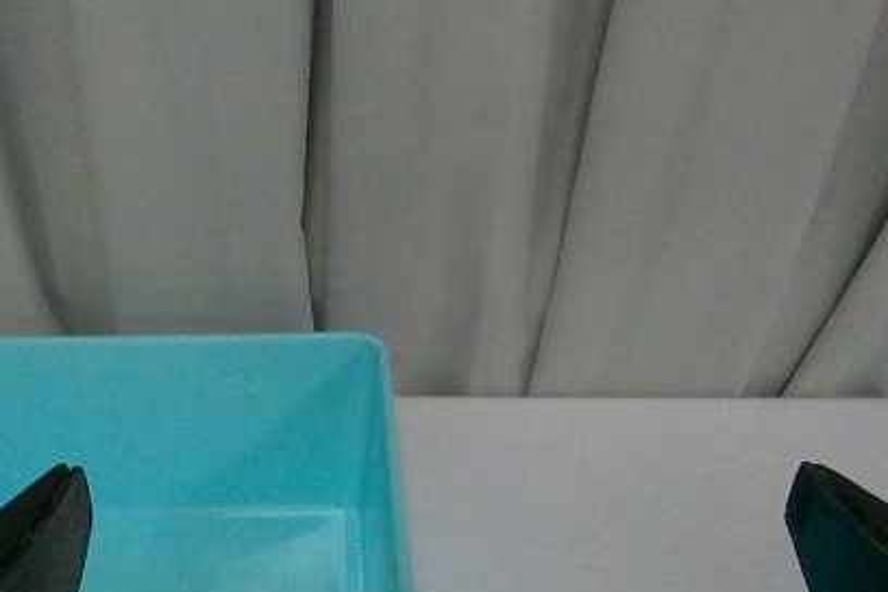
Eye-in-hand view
end effector advance needed to reach the teal bin at (388, 471) (centimetres) = 17.1
